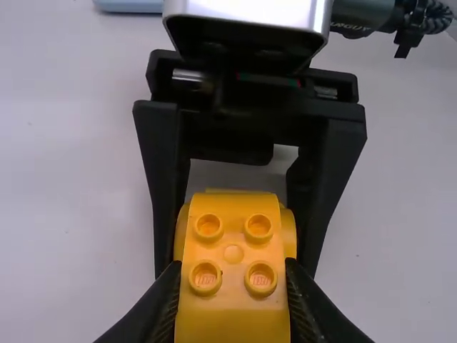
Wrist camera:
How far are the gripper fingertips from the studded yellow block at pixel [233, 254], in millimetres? About 13mm
